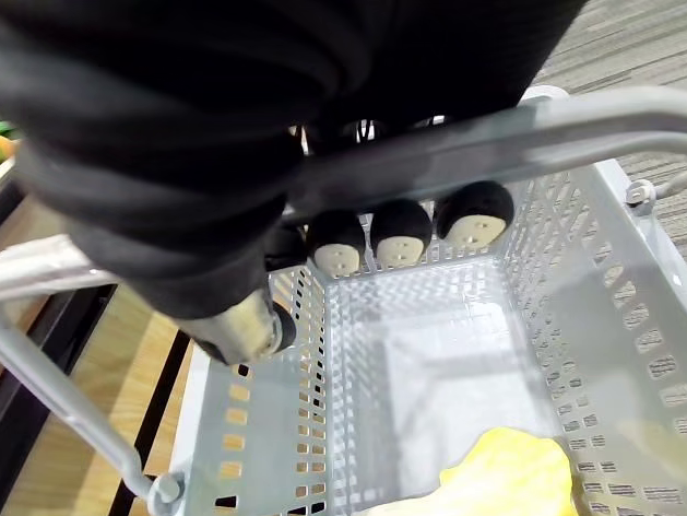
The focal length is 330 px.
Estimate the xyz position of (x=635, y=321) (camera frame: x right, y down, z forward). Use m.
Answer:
(0.153, 0.034, 0.175)

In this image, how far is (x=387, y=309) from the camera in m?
0.399

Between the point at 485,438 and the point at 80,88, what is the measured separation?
34.0 centimetres

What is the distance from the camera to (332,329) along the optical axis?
15.74 inches

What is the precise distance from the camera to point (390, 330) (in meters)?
0.383

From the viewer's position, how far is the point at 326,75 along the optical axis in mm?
53

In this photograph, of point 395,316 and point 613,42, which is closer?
point 395,316

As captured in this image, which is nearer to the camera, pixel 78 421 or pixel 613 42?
pixel 78 421

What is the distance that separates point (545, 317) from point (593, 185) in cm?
14.3

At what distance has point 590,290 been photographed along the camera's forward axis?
0.211 metres

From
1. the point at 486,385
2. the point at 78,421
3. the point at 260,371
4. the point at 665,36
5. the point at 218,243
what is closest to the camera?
the point at 218,243

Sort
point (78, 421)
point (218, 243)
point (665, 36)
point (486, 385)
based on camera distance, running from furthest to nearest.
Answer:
point (665, 36) > point (486, 385) > point (78, 421) > point (218, 243)

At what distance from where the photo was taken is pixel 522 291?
1.110 feet

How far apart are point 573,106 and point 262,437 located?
0.243m

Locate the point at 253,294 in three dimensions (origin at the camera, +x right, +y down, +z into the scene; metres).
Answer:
(-0.021, 0.009, 0.075)

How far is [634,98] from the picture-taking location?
7.2 cm

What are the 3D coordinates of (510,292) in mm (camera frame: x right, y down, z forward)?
(184, 38, 368)

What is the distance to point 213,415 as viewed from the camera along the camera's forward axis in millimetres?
181

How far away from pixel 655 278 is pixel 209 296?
0.191 m

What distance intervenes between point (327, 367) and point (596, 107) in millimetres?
340

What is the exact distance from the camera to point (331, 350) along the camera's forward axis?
0.385 m

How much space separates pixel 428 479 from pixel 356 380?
11.2 centimetres

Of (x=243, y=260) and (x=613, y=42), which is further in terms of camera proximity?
(x=613, y=42)
